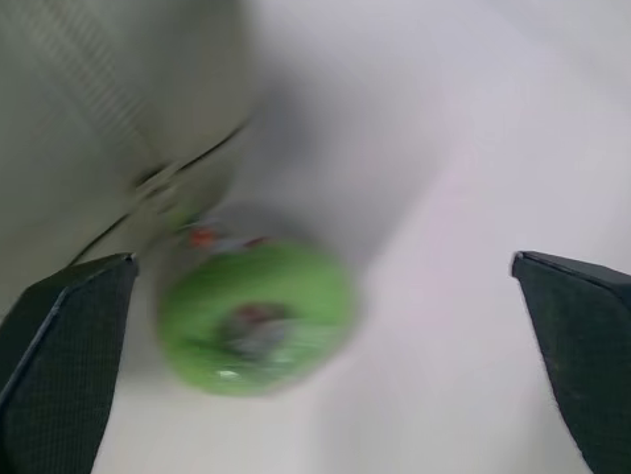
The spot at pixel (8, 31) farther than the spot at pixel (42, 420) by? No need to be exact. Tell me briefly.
Looks like 32mm.
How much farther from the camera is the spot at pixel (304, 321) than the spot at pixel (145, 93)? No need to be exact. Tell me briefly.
By about 63mm.
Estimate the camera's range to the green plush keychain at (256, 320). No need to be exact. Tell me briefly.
That's 175mm.
